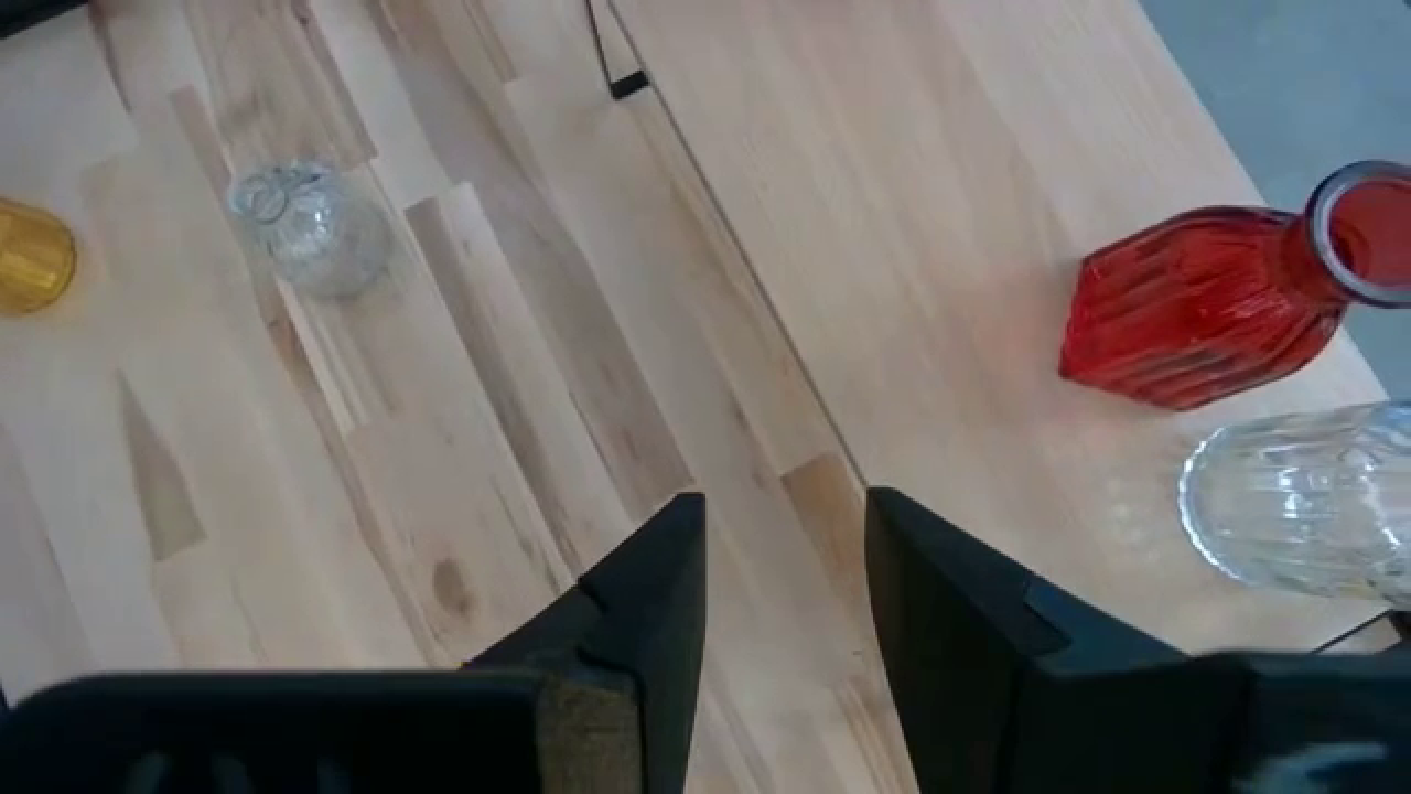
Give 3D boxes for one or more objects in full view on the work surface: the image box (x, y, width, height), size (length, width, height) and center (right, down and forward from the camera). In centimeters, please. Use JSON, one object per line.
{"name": "clear glass bottle", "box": [227, 161, 163, 137], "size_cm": [5.9, 5.1, 7.2], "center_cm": [-21.6, -9.4, 40.5]}

